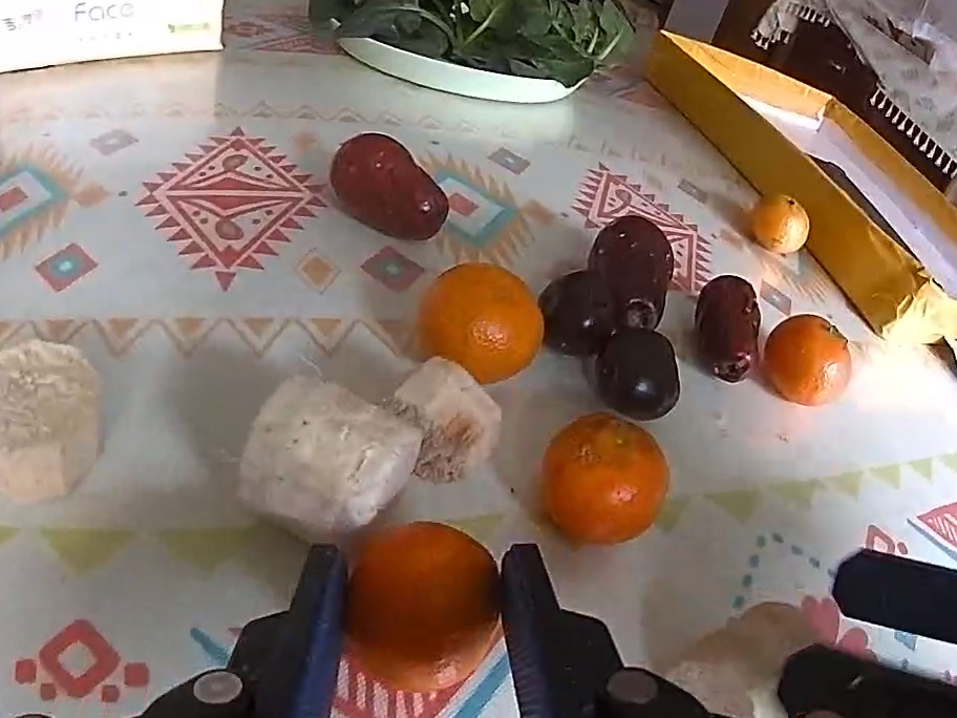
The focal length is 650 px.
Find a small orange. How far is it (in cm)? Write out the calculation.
Position in the image: (604, 466)
Endpoints: (605, 413), (605, 543)
Size in pixels = 543 - 413 = 130 px
True size ≈ 3.2 cm
Depth = focal length · true size / size in pixels = 650 · 3.2 / 130 = 16.0 cm
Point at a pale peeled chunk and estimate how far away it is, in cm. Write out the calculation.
Position in the image: (324, 457)
Endpoints: (253, 425), (392, 499)
Size in pixels = √((392 - 253)² + (499 - 425)²) = 157 px
True size ≈ 3.2 cm
Depth = focal length · true size / size in pixels = 650 · 3.2 / 157 = 13.2 cm
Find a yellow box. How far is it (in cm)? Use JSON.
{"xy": [896, 296], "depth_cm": 26.4}
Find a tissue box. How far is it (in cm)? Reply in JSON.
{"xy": [109, 2], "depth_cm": 27.0}
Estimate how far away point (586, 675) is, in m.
0.082
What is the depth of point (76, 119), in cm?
25.4
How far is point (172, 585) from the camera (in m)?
0.133
